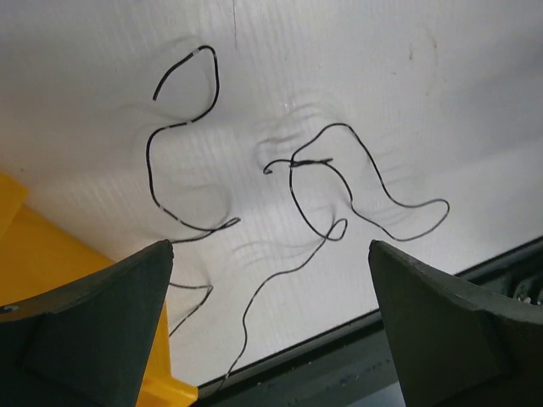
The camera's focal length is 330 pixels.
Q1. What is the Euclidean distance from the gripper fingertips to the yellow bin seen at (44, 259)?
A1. 10.6 cm.

